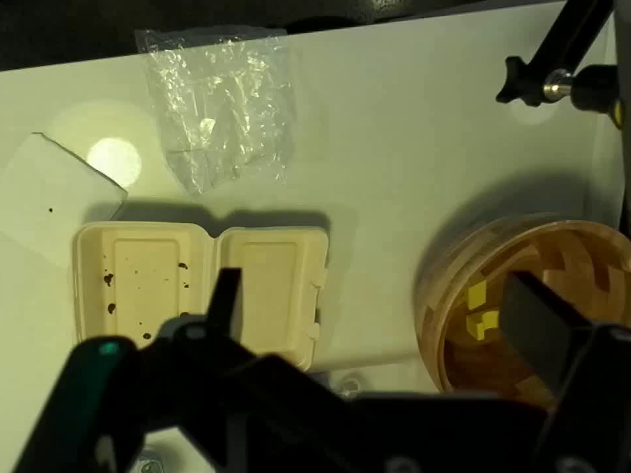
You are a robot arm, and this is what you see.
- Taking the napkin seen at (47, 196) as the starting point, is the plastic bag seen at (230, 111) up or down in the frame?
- Up
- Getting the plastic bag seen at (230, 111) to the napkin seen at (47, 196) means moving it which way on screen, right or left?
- Left
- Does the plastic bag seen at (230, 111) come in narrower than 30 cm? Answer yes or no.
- Yes
